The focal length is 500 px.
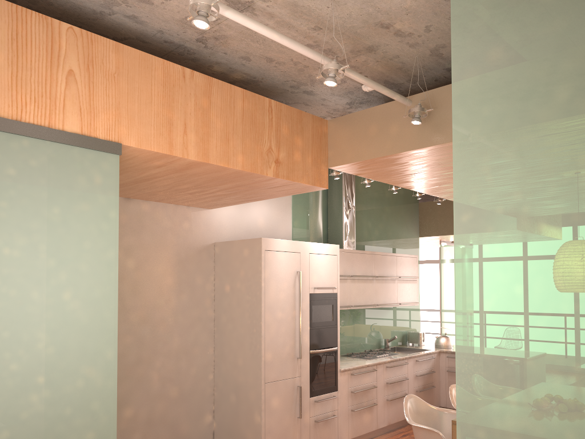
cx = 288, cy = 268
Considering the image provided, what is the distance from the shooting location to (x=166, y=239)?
4.86m

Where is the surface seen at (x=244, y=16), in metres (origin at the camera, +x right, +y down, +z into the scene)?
(-0.22, -1.24, 2.49)

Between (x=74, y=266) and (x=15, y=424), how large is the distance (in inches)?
32.0

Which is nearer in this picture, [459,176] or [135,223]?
[459,176]

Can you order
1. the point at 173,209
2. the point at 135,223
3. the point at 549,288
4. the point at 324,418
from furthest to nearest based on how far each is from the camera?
the point at 324,418 → the point at 173,209 → the point at 135,223 → the point at 549,288

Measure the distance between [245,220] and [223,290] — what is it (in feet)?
2.94

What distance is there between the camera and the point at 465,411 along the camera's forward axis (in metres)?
2.22

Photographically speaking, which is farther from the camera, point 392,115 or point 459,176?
point 392,115

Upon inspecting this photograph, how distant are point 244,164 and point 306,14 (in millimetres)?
1037

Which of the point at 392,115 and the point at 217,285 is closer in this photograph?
the point at 392,115

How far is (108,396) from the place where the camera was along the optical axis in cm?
275

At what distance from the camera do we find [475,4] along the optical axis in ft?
7.35

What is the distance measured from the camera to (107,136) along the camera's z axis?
278 cm

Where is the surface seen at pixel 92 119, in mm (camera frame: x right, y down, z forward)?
(-1059, -807, 2725)

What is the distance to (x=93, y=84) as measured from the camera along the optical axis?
8.97 feet

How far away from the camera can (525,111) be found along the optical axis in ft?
6.83

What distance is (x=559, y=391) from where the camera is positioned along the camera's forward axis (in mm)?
1968

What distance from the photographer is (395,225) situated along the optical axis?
7789 millimetres

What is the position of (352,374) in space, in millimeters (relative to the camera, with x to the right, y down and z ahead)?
(723, 1202, 5709)

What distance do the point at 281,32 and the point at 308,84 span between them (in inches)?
32.4

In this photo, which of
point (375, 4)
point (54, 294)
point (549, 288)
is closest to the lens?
point (549, 288)

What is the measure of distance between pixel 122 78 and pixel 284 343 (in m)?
2.93

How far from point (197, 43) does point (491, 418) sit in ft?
9.17
